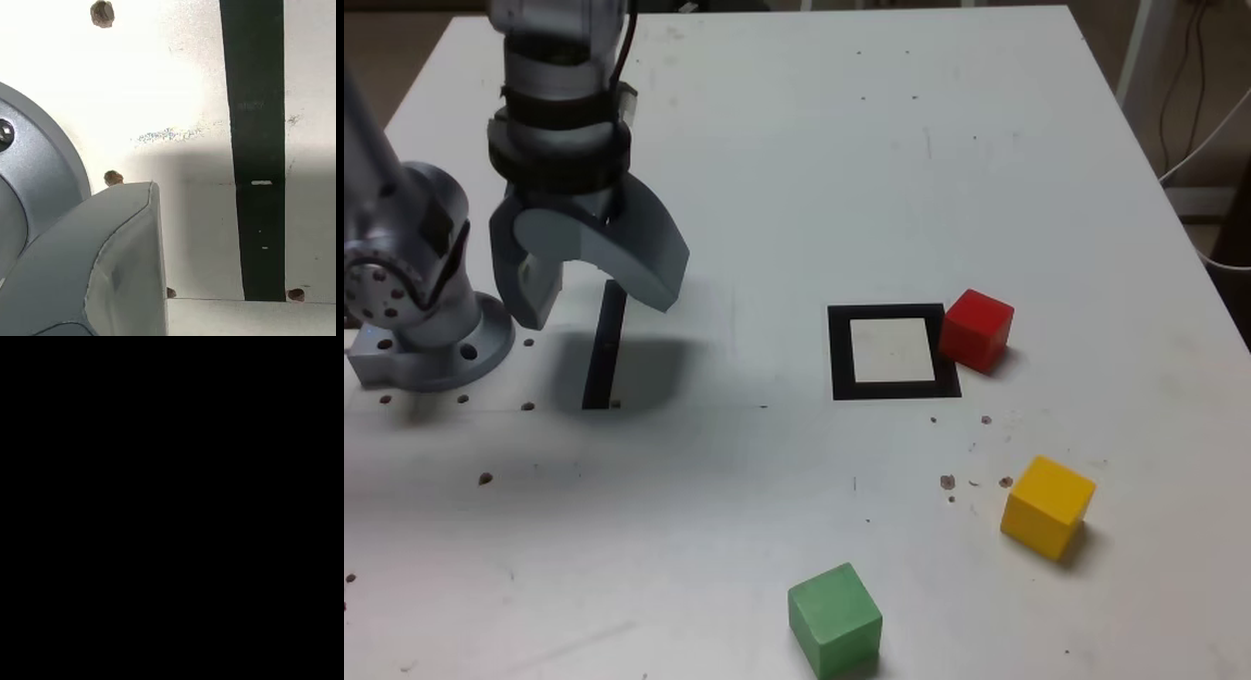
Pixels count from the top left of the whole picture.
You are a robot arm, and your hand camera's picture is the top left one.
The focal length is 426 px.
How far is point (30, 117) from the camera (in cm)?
16.8
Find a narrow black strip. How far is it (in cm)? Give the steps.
Position in the image: (254, 127)
Edge pixels: (230, 133), (283, 132)
Size in pixels = √((283 - 230)² + (133 - 132)²) = 53 px
Real size ≈ 2.0 cm
Distance = focal length × real size / size in pixels = 426 × 2.0 / 53 = 16.1 cm
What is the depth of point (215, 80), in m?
0.153
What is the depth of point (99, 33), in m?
0.152
